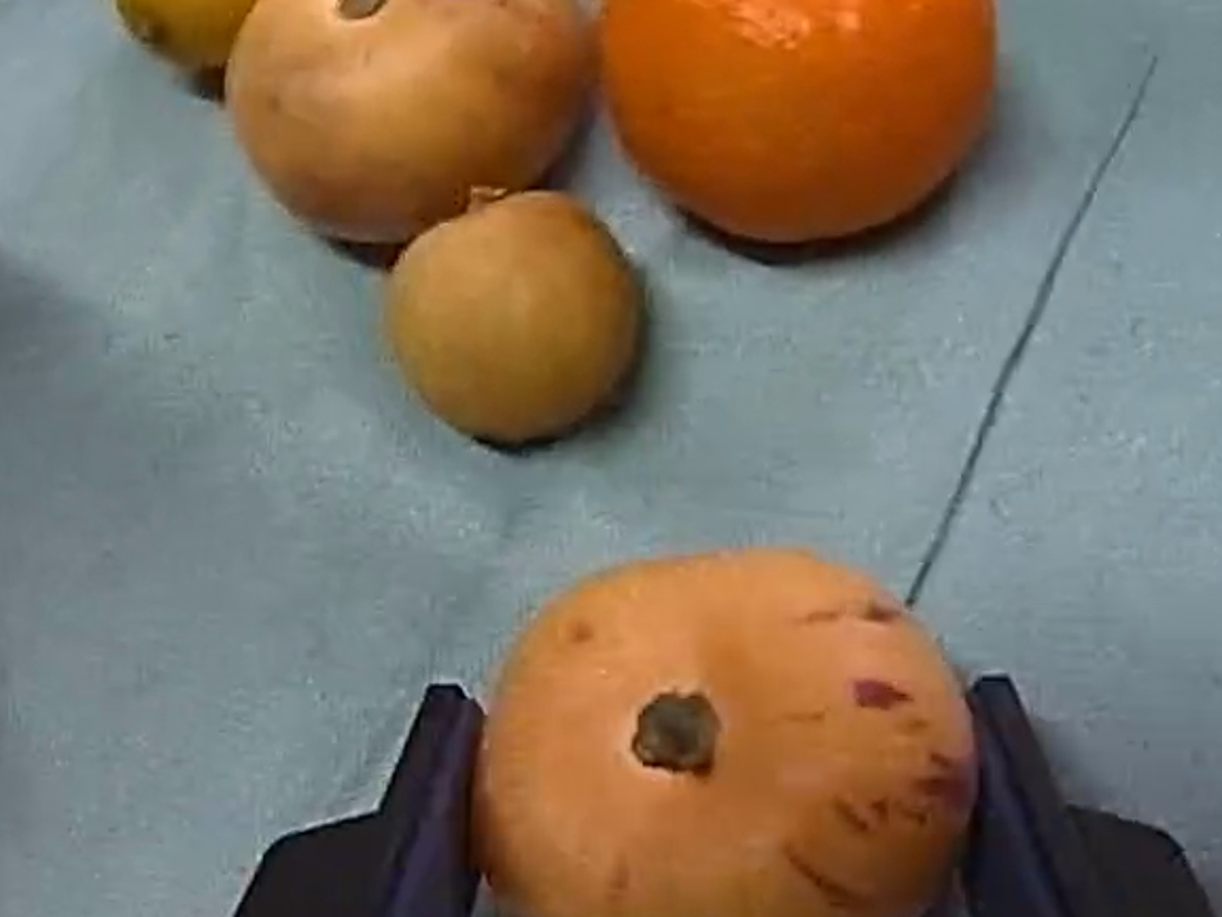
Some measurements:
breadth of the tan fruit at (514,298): 27 mm
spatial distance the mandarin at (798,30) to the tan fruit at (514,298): 40 mm
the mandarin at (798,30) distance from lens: 130 mm
